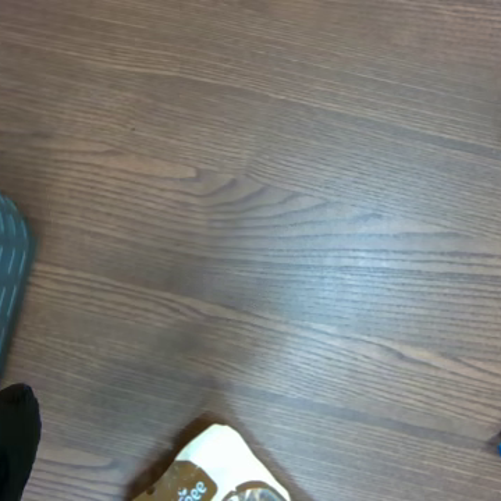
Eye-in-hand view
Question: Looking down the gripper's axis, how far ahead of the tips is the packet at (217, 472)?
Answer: 0.200 m

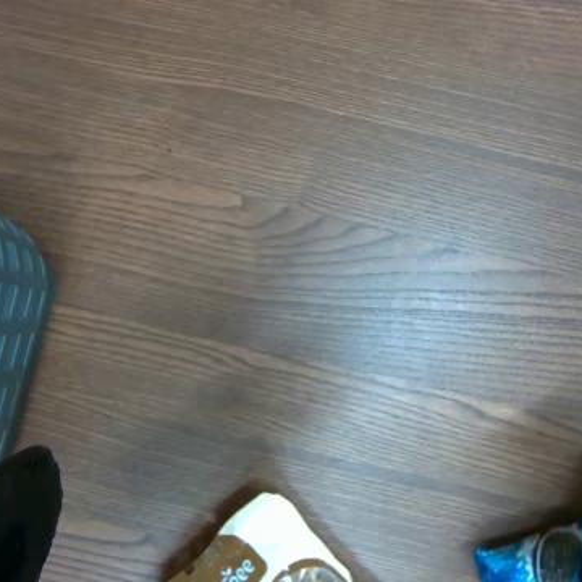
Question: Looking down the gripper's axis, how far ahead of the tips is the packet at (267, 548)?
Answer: 0.200 m

